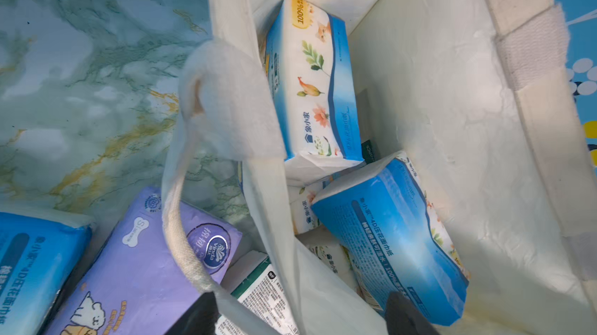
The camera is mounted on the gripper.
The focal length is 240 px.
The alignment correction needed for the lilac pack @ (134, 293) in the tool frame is 12.6 centimetres to the left and 7.4 centimetres down.
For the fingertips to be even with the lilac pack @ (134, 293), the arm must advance 6.1 centimetres.
